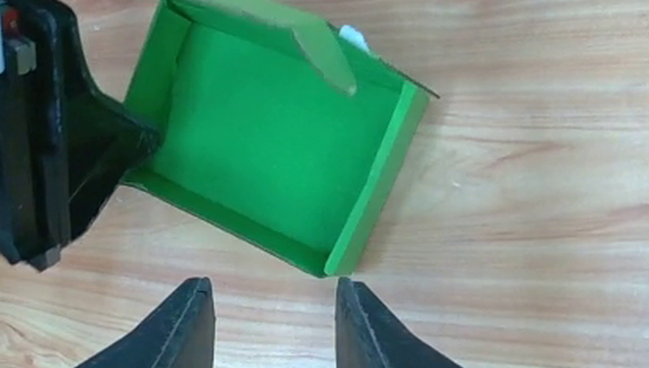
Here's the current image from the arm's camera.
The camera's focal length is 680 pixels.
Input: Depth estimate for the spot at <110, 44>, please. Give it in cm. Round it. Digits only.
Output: 34
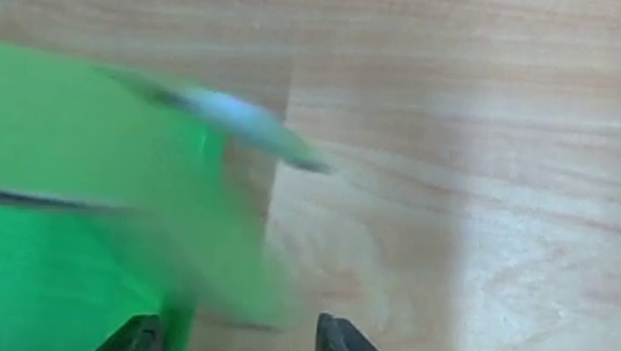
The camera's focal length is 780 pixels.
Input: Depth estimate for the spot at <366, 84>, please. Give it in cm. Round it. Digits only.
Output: 16
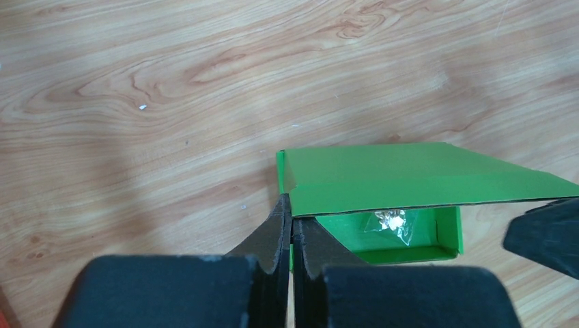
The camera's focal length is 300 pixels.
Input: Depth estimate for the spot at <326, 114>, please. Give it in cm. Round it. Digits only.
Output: 24
